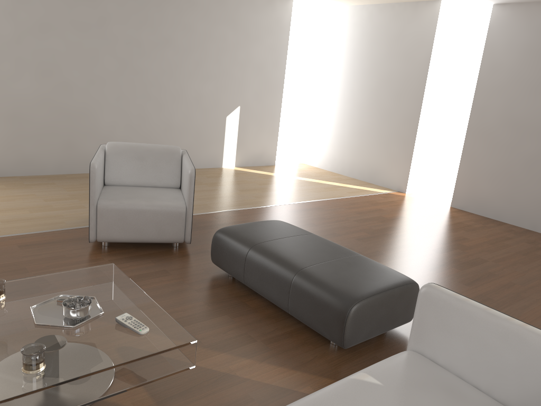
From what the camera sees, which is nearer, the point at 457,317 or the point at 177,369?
the point at 457,317

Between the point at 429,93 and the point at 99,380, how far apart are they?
5923 mm

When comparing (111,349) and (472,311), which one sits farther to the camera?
(111,349)

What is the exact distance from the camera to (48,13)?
5.12m

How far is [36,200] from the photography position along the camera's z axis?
4542mm

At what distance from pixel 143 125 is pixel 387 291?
14.9 ft

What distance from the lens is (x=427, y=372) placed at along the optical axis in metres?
1.75

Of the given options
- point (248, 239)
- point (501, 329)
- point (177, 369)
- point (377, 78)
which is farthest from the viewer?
point (377, 78)

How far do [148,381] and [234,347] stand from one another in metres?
0.69

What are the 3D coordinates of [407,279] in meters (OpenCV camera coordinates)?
(0.80, 0.45, 2.74)

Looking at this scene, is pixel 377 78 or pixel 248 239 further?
pixel 377 78

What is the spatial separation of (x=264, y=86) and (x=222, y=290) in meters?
4.79

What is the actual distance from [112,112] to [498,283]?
469 centimetres

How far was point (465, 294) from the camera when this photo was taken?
3453 mm

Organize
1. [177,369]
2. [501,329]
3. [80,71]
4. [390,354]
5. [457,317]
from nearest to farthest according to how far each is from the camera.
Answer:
[501,329] < [457,317] < [177,369] < [390,354] < [80,71]

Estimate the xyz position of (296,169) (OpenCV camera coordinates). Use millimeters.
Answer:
(425, -536, 7610)

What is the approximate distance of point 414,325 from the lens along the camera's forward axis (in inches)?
74.6

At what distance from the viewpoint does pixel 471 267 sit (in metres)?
4.03

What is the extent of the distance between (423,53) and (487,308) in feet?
17.6

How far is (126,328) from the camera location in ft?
6.45

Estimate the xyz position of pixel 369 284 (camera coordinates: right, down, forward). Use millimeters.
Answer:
(543, 447, 2580)

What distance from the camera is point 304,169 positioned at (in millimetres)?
7730

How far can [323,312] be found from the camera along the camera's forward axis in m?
2.49
